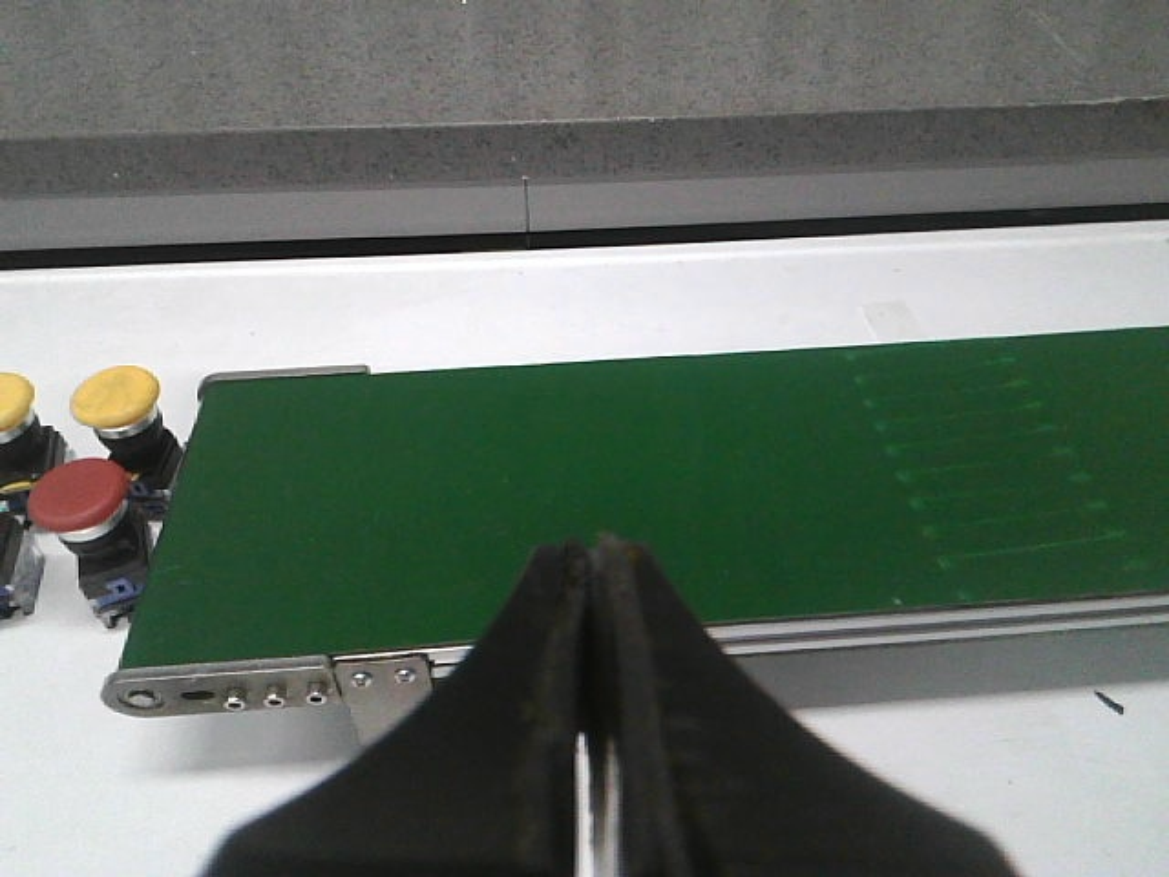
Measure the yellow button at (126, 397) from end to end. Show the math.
True size ≈ 3.8 cm
Edges: (72, 397), (157, 397)
Size in the image = 157 - 72 = 85 px
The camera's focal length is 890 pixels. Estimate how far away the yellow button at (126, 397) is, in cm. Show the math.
Depth = focal length * true size / size in the image = 890 * 3.8 / 85 = 39.8 cm
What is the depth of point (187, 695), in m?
0.32
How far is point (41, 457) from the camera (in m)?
0.43
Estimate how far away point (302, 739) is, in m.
0.37
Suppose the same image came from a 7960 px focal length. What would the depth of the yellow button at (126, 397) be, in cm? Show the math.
Depth = focal length * true size / size in the image = 7960 * 3.8 / 85 = 355.9 cm
